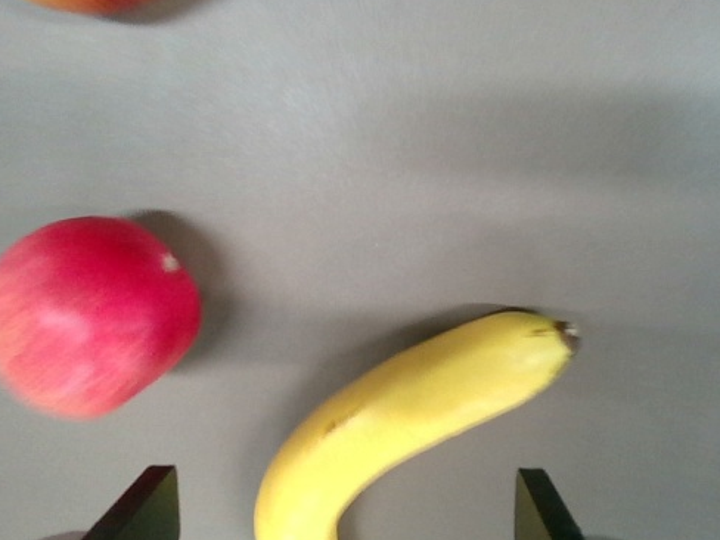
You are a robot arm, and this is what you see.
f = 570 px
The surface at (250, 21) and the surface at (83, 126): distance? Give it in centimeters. 8.7 centimetres
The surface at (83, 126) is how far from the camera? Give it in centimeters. 25.3 centimetres
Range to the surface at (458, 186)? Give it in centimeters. 23.8 centimetres
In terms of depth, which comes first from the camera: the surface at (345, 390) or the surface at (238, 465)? the surface at (345, 390)
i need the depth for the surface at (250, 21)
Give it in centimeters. 23.1 centimetres
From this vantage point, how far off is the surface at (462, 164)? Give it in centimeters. 23.5 centimetres
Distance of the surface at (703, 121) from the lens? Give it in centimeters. 21.8 centimetres
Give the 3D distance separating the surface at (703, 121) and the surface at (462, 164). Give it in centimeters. 9.4 centimetres
